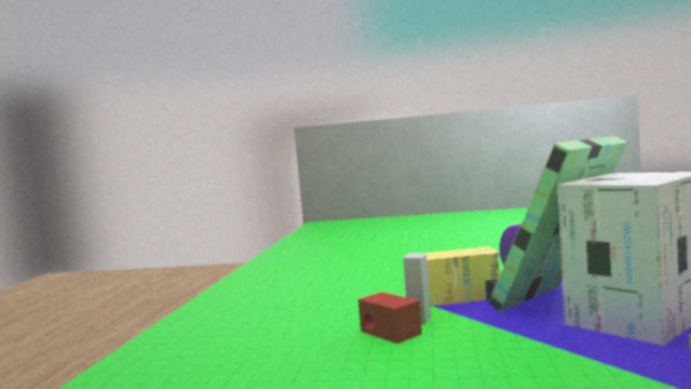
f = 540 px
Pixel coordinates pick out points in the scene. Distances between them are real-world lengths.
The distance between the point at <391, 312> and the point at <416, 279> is 6.8 cm.
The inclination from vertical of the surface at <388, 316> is 0 degrees.
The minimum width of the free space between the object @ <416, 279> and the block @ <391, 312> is 1.5 cm.
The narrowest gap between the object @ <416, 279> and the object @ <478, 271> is 4.8 cm.
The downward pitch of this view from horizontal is 5 degrees.
